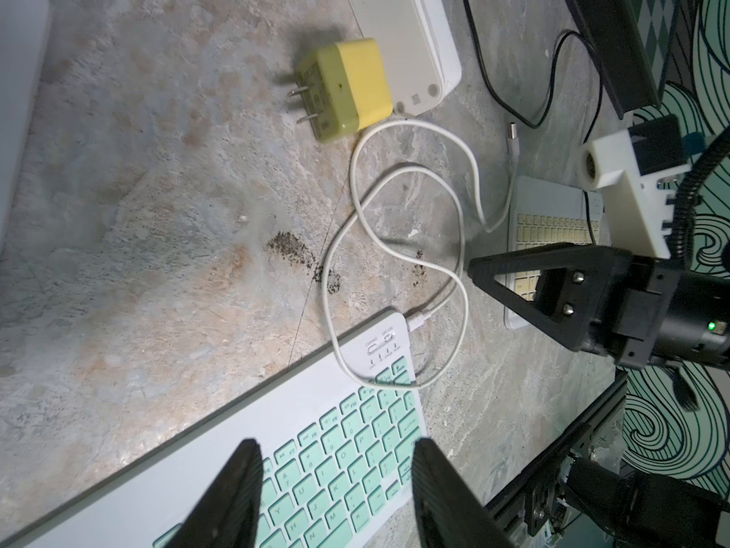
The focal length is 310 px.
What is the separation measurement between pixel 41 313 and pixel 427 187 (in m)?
0.239

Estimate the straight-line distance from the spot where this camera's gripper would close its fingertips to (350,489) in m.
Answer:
0.156

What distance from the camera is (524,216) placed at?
13.35 inches

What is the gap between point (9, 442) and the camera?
0.354 ft

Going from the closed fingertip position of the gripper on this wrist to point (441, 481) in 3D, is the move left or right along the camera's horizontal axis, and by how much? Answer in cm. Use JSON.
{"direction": "right", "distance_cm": 2.8}

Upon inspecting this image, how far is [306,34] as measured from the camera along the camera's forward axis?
0.177 m

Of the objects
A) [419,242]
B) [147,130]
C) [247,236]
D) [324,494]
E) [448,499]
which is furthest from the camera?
[419,242]

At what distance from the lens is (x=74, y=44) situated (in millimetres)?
113

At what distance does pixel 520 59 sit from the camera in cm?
32.1

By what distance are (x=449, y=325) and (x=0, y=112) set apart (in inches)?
11.48

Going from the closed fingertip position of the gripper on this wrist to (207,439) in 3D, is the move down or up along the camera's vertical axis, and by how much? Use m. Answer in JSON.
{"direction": "down", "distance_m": 0.031}

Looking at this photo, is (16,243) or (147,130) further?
(147,130)

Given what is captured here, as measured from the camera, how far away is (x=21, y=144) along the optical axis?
10.5 cm

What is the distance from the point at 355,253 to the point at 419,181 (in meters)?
0.080

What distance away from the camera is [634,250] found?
0.250m

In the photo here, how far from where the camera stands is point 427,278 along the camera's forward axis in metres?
0.257

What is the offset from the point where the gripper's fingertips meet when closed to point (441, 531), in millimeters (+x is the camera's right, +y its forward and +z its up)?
(27, -20, -5)

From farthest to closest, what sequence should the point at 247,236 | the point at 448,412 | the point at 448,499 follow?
the point at 448,412
the point at 247,236
the point at 448,499

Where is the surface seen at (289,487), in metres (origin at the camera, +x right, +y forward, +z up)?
(-0.048, 0.187, -0.126)

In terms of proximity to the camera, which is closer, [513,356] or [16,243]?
[16,243]

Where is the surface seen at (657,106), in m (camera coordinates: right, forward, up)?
(0.404, 0.475, 0.219)

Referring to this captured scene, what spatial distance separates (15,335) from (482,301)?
1.056 feet

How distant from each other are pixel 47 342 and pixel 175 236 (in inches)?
2.54

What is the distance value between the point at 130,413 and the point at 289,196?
0.429ft

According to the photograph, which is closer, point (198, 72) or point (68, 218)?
point (68, 218)

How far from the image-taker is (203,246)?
5.88 inches

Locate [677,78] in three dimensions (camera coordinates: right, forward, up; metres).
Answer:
(0.509, 0.565, 0.301)
